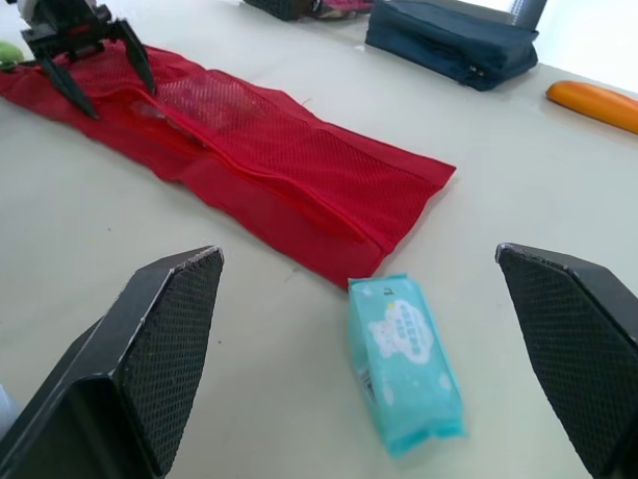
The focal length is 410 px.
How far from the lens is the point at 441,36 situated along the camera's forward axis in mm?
525

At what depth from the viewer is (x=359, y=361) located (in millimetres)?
215

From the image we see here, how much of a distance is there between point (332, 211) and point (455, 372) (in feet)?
0.44

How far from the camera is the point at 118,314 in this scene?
0.214ft

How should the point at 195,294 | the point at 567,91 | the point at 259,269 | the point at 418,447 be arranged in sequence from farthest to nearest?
the point at 567,91, the point at 259,269, the point at 418,447, the point at 195,294

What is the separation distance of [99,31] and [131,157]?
155 millimetres

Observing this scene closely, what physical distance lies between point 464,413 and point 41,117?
440mm

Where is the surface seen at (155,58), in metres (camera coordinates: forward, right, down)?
(0.458, -0.188, -0.208)

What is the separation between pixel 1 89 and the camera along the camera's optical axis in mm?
398

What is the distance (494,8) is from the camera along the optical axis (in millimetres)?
746

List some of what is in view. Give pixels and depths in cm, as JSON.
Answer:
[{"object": "packet", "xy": [406, 362], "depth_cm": 20.5}]

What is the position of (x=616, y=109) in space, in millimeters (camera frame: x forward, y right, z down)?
(475, 358, -156)

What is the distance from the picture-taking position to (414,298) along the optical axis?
235 mm

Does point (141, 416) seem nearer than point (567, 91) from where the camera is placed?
Yes

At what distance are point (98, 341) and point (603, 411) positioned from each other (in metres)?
0.08

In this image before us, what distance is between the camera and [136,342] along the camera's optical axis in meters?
0.06

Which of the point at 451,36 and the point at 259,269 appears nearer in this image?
the point at 259,269

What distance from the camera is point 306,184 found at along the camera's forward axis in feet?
1.05
